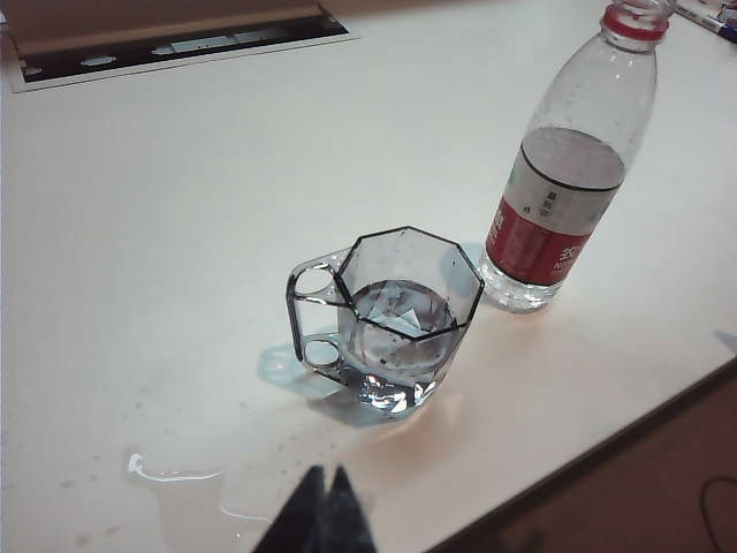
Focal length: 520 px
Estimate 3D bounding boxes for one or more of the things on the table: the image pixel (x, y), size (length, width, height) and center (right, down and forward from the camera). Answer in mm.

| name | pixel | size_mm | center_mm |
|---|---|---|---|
| clear glass mug | [405, 298] | [101, 76, 101] | [8, 29, 332] |

